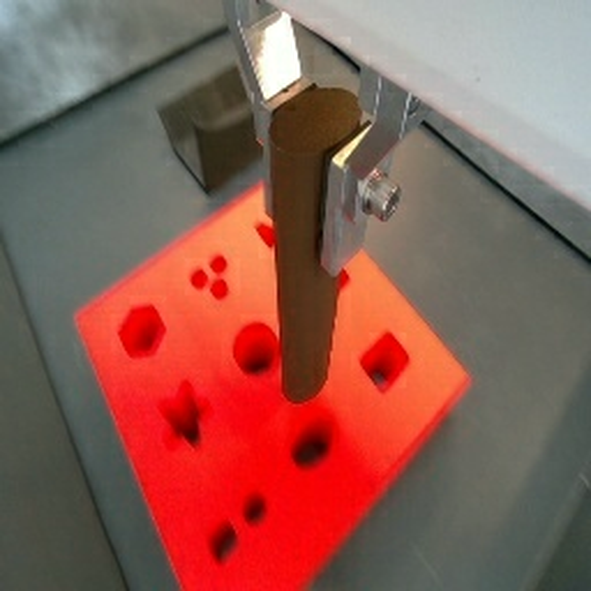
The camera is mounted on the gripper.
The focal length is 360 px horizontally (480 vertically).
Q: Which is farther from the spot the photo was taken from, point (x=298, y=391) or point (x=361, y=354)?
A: Point (x=361, y=354)
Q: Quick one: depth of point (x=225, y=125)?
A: 393 millimeters
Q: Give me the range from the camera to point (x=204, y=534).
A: 231 millimeters
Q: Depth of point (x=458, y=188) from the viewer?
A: 440 millimeters
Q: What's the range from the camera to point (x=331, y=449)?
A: 257 millimeters
